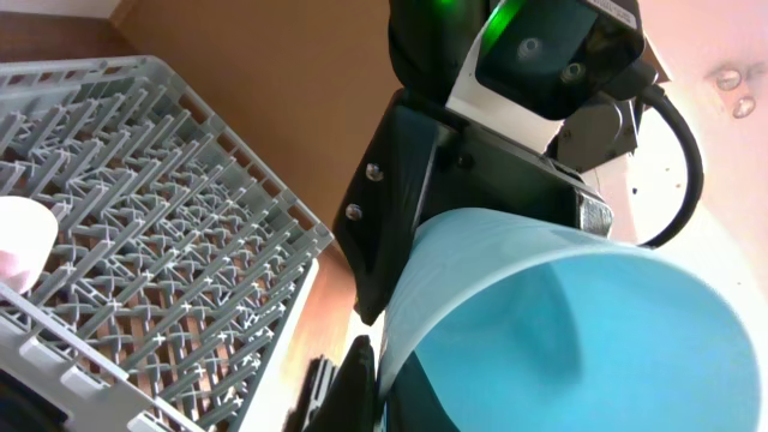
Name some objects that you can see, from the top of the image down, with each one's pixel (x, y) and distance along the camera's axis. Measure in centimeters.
1. pale pink cup: [28, 229]; 34.2 cm
2. gray dish rack: [179, 273]; 56.3 cm

